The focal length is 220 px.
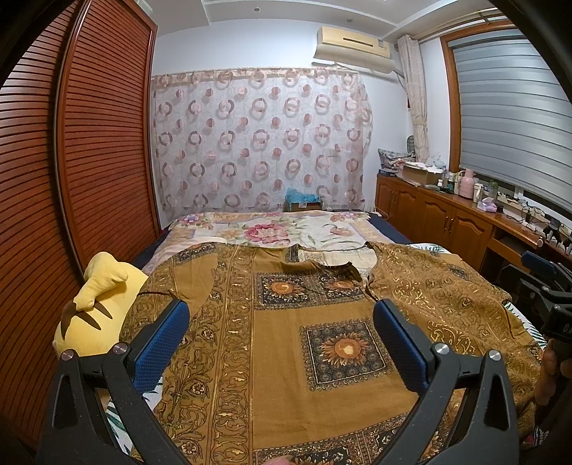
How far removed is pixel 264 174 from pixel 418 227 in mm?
1494

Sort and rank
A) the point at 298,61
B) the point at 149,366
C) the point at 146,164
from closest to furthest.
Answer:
the point at 149,366, the point at 146,164, the point at 298,61

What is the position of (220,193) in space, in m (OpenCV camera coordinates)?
(-0.580, -0.467, 2.079)

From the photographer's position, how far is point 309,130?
1.95 metres

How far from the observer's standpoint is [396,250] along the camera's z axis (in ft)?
1.52

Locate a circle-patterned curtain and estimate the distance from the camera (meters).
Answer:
(257, 140), 1.934 meters

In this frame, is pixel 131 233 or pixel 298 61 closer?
pixel 131 233

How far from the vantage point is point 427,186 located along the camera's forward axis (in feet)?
4.99

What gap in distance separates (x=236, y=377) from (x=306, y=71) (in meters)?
2.36

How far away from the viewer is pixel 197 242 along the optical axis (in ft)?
3.57

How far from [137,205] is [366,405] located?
1.22 metres

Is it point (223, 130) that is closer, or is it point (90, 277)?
point (90, 277)

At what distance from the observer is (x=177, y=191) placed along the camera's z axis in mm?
2008

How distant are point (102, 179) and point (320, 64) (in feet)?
7.00

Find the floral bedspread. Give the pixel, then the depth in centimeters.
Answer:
[272, 231], 126.9 centimeters

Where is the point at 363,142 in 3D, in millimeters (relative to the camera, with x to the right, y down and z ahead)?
(865, -1023, 2024)

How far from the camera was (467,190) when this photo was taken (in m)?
1.26

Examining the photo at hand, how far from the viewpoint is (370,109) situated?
1885 mm

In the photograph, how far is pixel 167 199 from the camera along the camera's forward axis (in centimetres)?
202.2

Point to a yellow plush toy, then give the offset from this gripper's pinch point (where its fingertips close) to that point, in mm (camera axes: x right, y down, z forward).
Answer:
(97,297), offset (-468, 109, 279)
